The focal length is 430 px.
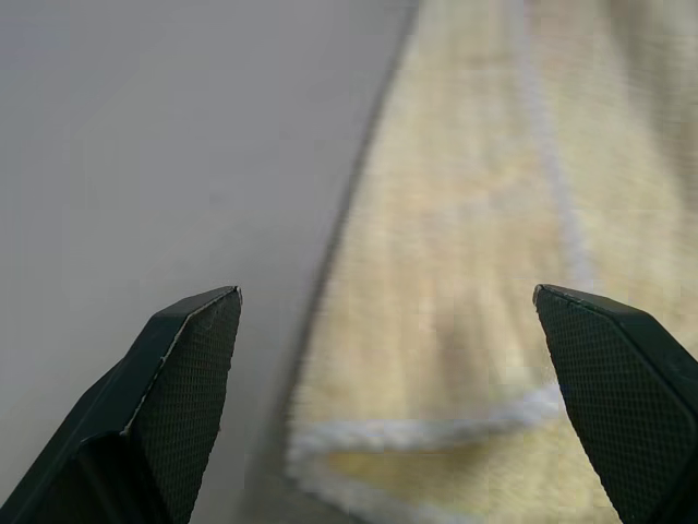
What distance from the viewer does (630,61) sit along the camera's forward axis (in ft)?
0.648

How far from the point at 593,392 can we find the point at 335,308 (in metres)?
0.093

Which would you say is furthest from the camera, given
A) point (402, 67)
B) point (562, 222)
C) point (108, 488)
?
point (402, 67)

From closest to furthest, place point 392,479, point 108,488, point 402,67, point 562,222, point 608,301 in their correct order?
point 108,488
point 608,301
point 392,479
point 562,222
point 402,67

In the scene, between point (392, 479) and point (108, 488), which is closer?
point (108, 488)

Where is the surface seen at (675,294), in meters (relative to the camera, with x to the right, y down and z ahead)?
(0.107, 0.009, 0.139)

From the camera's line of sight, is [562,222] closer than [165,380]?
No

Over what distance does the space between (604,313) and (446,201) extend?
3.97 inches

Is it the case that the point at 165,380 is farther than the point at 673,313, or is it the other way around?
the point at 673,313

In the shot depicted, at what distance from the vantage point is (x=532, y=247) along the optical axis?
15.4 centimetres

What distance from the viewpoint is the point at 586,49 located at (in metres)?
0.207

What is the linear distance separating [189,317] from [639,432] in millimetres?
75

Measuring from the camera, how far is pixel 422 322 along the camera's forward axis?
14.4 centimetres

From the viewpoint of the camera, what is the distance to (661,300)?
0.451 ft

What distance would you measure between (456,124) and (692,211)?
0.097 metres

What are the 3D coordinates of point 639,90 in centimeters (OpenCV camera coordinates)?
(12.9, -7.8, 18.8)

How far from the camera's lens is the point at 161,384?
64 mm

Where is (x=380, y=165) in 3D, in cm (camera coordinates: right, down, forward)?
(1.3, -4.3, 18.7)

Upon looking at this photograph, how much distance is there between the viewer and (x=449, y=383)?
0.434 ft

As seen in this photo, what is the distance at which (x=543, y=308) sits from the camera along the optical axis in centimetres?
10.0

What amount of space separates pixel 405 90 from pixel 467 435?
0.157 metres

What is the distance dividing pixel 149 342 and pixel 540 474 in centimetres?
10.9

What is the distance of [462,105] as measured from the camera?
0.656ft
